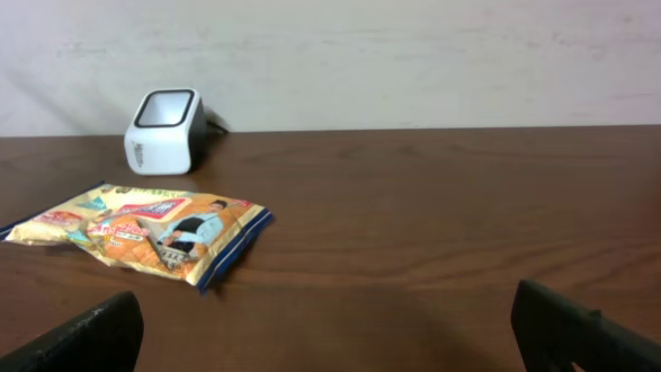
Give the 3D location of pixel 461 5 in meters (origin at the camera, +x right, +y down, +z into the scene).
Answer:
(0.180, -0.250, 0.508)

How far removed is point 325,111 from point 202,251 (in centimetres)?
36.0

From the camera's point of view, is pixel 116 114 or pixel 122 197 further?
pixel 116 114

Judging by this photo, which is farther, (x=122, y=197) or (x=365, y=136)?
(x=365, y=136)

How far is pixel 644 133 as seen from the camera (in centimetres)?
56.6

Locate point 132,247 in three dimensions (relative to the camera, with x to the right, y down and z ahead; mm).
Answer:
(-163, 50, 294)

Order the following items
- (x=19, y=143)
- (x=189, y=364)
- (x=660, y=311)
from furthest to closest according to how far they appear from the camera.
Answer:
(x=19, y=143) > (x=660, y=311) > (x=189, y=364)

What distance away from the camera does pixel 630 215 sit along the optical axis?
1.286 ft

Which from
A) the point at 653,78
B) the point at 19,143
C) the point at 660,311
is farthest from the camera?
the point at 19,143

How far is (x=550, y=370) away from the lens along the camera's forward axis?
8.4cm

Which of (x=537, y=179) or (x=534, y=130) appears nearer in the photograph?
(x=537, y=179)

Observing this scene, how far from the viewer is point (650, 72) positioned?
1.816 feet

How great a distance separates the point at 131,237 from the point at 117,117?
0.389 m

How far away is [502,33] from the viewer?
0.526 meters

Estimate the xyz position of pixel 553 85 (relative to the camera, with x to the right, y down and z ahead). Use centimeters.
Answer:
(34.0, -15.4, 56.4)

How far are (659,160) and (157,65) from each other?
0.722 metres

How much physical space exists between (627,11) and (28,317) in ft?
2.552

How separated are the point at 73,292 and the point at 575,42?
0.691m

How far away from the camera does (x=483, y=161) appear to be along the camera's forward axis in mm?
503

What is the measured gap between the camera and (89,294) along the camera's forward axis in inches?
12.38

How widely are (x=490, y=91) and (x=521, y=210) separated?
244 millimetres

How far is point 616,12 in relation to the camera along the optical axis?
1.677ft

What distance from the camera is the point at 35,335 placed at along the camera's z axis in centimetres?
28.0
